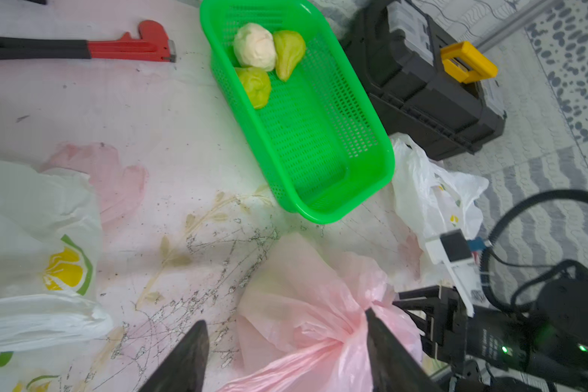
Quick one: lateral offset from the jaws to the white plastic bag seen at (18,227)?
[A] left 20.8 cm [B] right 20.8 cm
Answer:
A
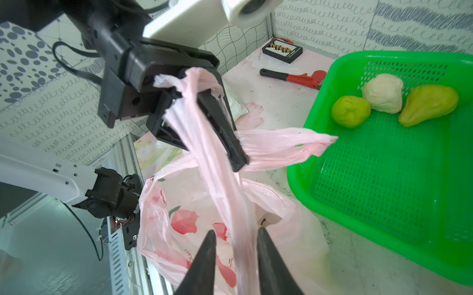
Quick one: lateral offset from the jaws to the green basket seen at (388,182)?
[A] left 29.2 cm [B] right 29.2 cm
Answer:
B
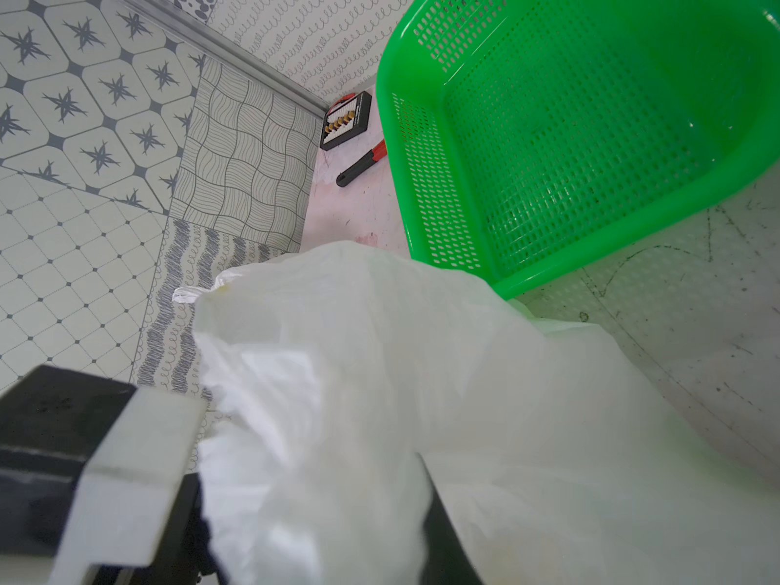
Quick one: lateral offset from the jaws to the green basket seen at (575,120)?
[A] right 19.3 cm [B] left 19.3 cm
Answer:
A
